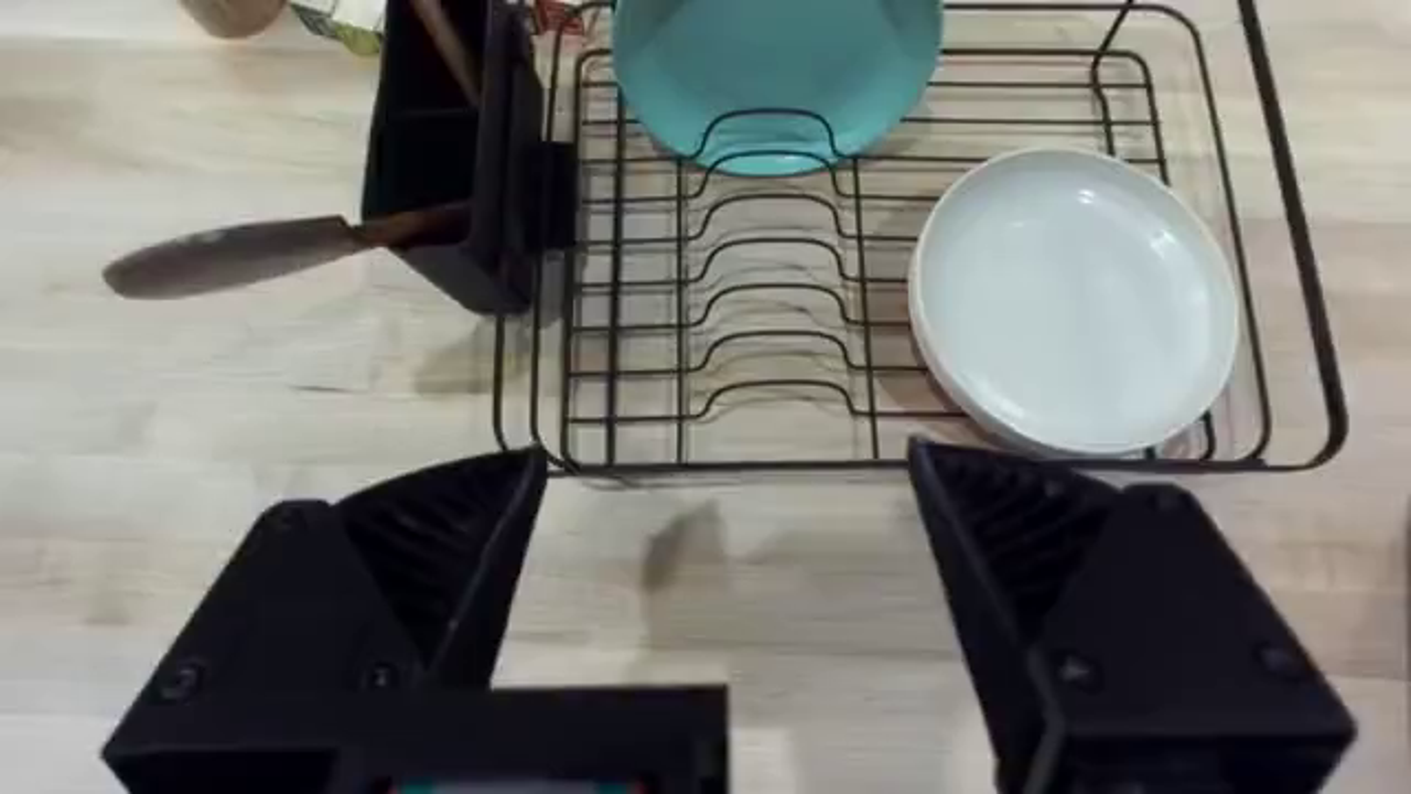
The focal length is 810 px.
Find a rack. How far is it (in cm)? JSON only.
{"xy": [708, 353], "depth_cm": 47.9}
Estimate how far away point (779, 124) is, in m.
0.489
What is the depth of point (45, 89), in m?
0.524
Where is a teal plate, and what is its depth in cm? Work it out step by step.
Position in the image: (772, 84)
Opposite edges: (622, 88), (922, 88)
Apparent size = 922 - 622 = 300 px
Physical size ~ 17.0 cm
Distance from the camera = focal length * physical size / apparent size = 810 * 17.0 / 300 = 45.9 cm
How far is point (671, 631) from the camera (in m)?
0.440
